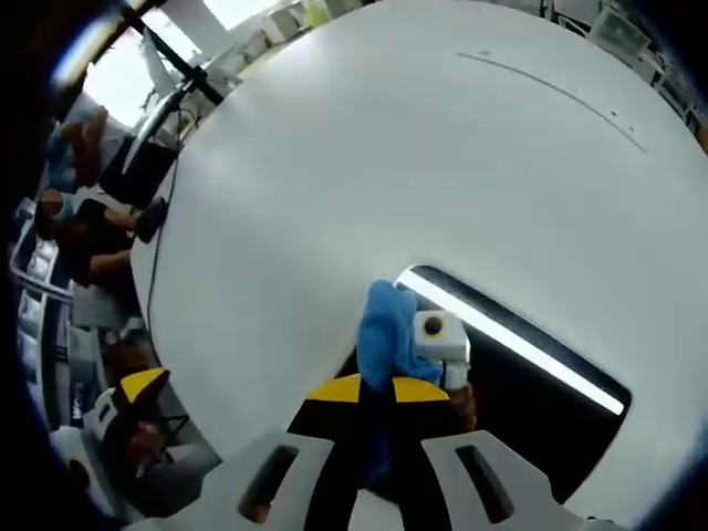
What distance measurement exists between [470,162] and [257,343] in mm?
225

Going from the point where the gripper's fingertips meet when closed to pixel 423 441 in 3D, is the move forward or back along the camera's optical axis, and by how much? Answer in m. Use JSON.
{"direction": "back", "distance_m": 0.071}

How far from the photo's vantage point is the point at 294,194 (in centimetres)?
19.4

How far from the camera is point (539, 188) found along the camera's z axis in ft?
0.45

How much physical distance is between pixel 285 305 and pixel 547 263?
193mm

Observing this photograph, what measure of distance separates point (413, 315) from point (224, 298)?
0.18m

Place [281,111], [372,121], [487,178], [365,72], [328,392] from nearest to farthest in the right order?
[328,392] < [487,178] < [372,121] < [365,72] < [281,111]

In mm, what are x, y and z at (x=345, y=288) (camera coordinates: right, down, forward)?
(-15, 12, 160)

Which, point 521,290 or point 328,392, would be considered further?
point 521,290

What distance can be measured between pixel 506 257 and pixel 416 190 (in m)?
0.08

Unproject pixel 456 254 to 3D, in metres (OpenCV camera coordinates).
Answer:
(0.058, -0.010, 0.144)

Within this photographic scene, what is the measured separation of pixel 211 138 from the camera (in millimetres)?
295

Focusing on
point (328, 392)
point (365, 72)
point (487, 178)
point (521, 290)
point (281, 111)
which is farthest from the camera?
point (281, 111)

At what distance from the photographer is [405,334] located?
11.3 cm

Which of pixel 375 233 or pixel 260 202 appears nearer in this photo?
pixel 375 233

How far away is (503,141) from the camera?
0.15 meters

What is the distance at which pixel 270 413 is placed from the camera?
0.15 m

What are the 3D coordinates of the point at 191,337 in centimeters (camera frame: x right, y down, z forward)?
(-19.3, 7.4, 19.7)

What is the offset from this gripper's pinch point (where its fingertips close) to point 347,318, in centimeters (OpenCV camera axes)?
(-2.4, -2.4, 2.7)

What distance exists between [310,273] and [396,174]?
4.00 inches

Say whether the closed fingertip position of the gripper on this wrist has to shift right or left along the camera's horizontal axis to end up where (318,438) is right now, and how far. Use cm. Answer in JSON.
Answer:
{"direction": "left", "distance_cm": 2.7}

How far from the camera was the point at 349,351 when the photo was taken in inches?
5.79

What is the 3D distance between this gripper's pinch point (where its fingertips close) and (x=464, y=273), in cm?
7.5

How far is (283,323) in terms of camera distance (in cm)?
16.7

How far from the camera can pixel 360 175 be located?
180 mm

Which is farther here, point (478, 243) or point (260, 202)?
point (260, 202)

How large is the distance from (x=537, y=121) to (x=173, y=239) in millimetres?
473
